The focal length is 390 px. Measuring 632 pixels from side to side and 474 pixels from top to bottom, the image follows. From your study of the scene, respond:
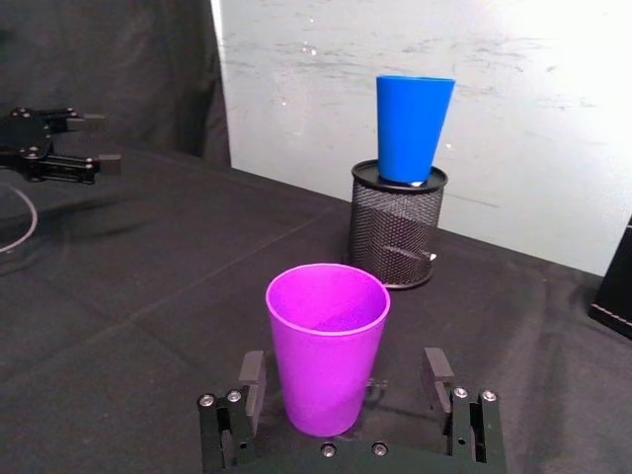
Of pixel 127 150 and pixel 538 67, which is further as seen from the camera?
pixel 127 150

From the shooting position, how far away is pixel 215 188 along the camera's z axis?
584 mm

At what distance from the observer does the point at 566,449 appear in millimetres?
215

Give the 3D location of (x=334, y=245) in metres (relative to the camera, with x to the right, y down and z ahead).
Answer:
(0.021, 0.008, 0.432)

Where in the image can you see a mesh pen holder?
[395, 232]

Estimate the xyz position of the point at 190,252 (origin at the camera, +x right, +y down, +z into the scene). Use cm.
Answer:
(-13.1, 1.5, 40.5)

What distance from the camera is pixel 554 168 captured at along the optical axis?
0.612 meters

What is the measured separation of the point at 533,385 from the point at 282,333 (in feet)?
0.609

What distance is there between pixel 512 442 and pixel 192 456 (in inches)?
6.96

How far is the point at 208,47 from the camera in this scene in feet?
3.135

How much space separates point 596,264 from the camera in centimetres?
62.2

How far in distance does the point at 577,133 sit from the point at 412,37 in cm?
31.5

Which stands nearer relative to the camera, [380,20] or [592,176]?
[592,176]

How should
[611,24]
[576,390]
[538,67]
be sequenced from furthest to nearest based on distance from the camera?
1. [538,67]
2. [611,24]
3. [576,390]

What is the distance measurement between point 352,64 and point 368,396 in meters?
0.696

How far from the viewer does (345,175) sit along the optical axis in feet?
2.890

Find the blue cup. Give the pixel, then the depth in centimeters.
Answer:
(412,122), 30.1 centimeters

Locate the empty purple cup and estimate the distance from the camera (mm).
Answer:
(328, 316), 238 mm

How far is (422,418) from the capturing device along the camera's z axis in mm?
232

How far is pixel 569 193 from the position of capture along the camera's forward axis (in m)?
0.611
